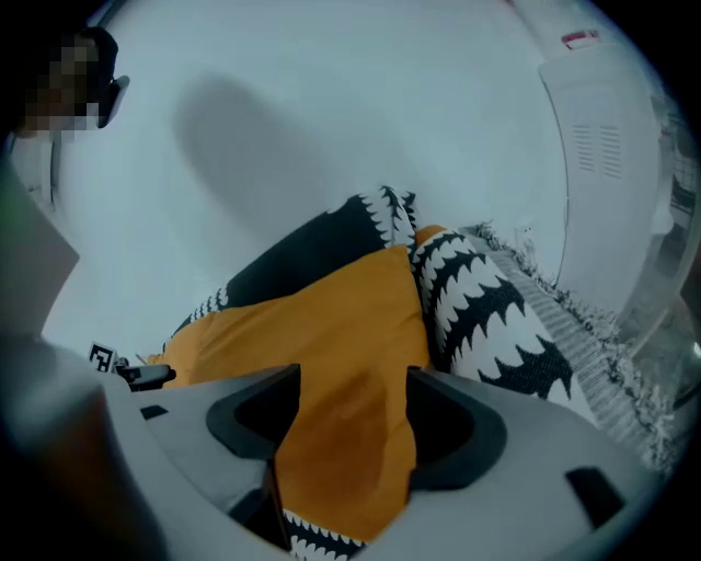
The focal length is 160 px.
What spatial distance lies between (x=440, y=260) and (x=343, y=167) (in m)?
0.268

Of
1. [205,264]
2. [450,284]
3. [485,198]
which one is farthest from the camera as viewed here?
[205,264]

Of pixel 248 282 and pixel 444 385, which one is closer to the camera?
pixel 444 385

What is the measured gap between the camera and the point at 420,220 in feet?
1.057

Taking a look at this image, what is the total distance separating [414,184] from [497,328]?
0.326 metres

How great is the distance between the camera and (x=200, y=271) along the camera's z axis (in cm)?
44.0

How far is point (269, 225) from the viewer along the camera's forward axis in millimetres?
366

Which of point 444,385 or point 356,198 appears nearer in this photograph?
point 444,385

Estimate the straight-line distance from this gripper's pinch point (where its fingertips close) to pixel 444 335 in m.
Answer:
0.125

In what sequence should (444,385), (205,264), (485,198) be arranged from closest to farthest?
(444,385) → (485,198) → (205,264)

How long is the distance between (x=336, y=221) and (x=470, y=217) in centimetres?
32.7

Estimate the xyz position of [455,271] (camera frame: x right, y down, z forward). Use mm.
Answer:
(117, -14, 163)

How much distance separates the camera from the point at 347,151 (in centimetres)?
28.2

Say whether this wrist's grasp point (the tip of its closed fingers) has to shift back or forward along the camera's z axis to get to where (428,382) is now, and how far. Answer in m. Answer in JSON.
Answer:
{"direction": "back", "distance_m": 0.040}

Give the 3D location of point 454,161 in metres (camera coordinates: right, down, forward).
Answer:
(0.230, -0.268, 0.276)

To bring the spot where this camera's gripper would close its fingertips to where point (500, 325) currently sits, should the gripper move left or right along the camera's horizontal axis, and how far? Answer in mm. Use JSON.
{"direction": "right", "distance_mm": 122}

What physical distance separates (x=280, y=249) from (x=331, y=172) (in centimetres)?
20.2

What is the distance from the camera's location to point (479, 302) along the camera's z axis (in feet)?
0.401

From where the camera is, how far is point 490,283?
0.121m

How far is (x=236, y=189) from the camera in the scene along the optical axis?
0.317m

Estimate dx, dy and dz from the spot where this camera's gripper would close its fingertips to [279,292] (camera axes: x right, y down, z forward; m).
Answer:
(-0.147, -0.035, 0.248)

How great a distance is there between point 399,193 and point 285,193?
0.249 metres

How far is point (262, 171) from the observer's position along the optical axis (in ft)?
0.982

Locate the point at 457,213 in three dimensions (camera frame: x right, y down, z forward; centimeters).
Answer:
(25.9, -16.9, 33.5)

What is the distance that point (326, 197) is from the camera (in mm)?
332

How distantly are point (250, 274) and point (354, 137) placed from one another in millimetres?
397

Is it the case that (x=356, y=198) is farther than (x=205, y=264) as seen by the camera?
No
